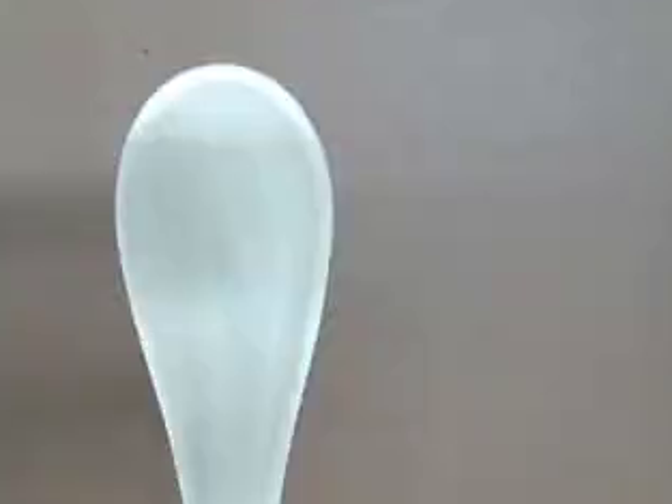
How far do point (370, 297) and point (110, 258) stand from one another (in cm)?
13.5

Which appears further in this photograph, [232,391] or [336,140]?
[336,140]

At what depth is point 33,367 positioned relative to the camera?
0.427m

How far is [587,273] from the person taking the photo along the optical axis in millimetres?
431

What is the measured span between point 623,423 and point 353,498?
0.487 feet

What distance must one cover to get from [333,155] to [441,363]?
0.121 m

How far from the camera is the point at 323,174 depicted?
15.0 centimetres

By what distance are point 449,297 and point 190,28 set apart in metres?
0.187

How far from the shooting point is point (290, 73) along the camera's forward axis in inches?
16.17

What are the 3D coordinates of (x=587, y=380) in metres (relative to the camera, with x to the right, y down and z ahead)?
(0.131, 0.068, 0.440)

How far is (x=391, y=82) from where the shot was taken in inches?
16.27

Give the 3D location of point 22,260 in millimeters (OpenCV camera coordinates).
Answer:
(-161, 4, 418)

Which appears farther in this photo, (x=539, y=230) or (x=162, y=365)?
(x=539, y=230)

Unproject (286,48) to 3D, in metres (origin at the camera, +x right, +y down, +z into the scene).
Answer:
(-0.025, -0.100, 0.409)

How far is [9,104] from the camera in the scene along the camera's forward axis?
16.02 inches

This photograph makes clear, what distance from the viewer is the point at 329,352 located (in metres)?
0.432

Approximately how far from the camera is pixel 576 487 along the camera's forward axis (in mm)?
448

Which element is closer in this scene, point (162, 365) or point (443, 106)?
point (162, 365)

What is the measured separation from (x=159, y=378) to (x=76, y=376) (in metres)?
0.306

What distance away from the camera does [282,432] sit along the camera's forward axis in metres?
0.148
